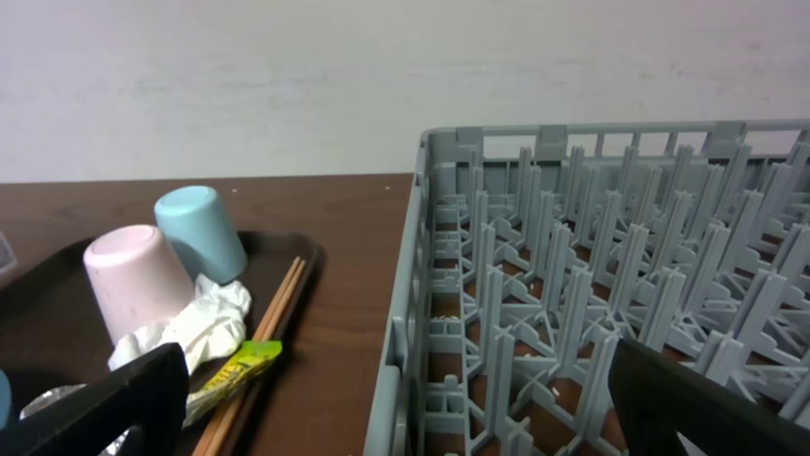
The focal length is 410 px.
Were the light-blue cup at (195, 223) moved across to the gripper's other side, would it appear left of the gripper in the image?
1: yes
2: no
2

After the wrist spins the camera 360 degrees about its viewing axis, where does the light-blue cup at (195, 223) appear, left or right?
1: right
2: left
2

